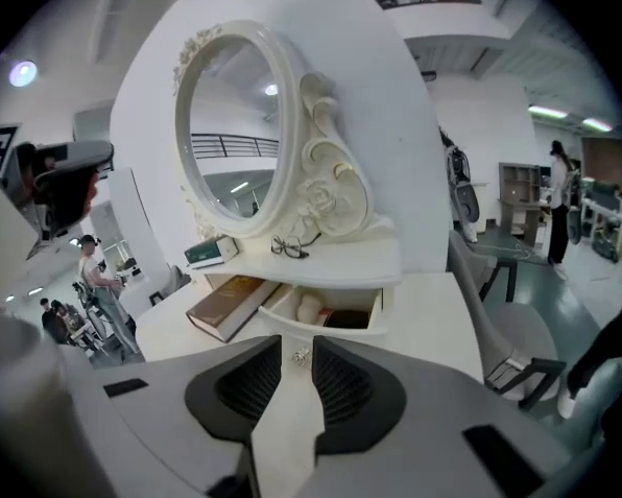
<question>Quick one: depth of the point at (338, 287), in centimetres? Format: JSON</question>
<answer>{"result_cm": 20.7}</answer>
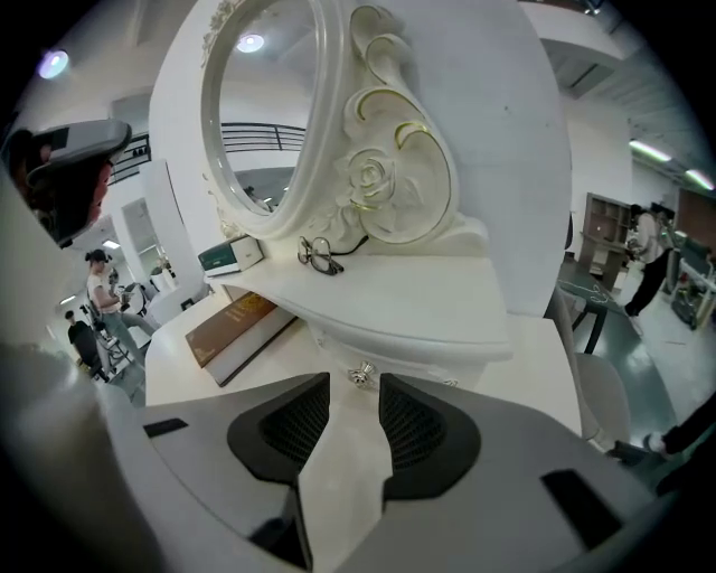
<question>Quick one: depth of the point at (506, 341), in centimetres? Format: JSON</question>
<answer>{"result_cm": 7.2}</answer>
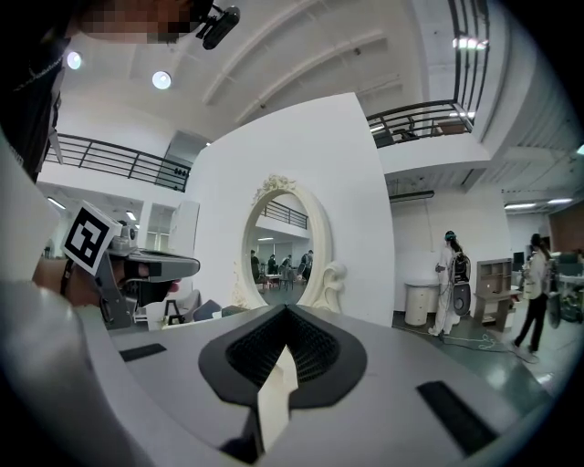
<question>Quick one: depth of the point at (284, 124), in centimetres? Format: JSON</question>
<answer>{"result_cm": 74.7}</answer>
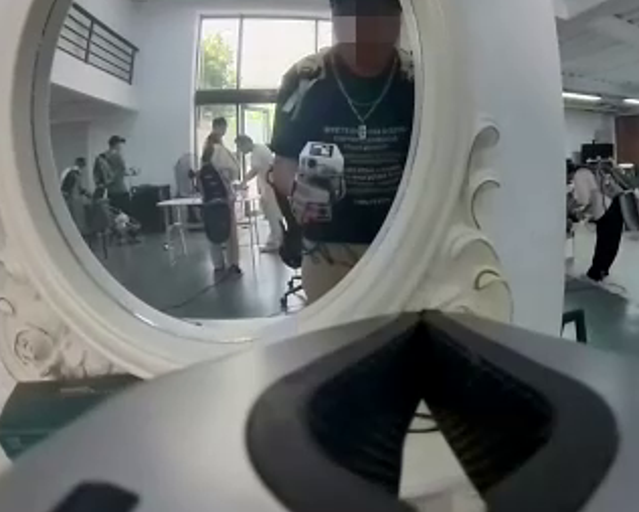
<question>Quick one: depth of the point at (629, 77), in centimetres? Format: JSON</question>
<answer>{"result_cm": 235.5}</answer>
